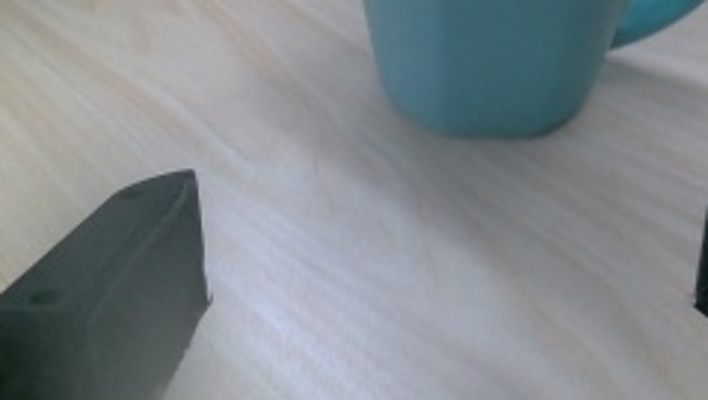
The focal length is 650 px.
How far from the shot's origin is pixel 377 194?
0.610ft

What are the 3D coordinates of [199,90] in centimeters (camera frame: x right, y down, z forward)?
(-5.2, -3.7, 22.0)

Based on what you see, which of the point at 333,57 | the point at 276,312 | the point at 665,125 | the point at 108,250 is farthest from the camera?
the point at 333,57

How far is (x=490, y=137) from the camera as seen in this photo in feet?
0.63

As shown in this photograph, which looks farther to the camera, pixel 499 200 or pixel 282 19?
pixel 282 19

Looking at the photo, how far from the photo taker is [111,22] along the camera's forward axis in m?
0.25

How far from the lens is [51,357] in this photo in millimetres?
66

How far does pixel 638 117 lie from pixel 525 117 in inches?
1.59

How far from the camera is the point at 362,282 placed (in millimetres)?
168

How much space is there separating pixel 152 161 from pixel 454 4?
0.344ft

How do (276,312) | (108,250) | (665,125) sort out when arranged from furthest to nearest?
(665,125) → (276,312) → (108,250)

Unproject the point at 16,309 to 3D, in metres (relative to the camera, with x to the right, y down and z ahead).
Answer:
(-0.032, 0.010, 0.064)

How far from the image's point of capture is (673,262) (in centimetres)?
16.3

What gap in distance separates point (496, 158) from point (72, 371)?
14.5 cm

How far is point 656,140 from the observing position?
189 mm

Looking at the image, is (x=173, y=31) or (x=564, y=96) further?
(x=173, y=31)

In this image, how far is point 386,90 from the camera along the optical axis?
20.5cm

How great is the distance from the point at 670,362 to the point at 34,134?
0.648 ft

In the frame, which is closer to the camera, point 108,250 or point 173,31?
point 108,250

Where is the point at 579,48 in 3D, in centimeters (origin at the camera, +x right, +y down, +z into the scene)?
(6.0, -4.0, 16.6)

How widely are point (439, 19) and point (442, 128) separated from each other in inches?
1.71

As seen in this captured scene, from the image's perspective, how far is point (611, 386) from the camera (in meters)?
0.15
